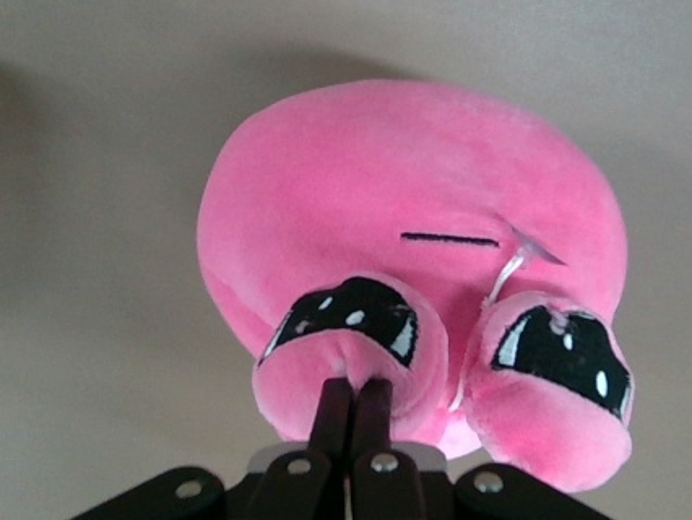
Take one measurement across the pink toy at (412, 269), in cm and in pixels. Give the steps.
Real size ~ 20.5 cm
Endpoints: (198, 229), (615, 308)
Apparent size = sqrt((615 - 198)**2 + (308 - 229)**2) = 424 px
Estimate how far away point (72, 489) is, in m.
0.534
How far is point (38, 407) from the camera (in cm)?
51.4
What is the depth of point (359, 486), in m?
0.110
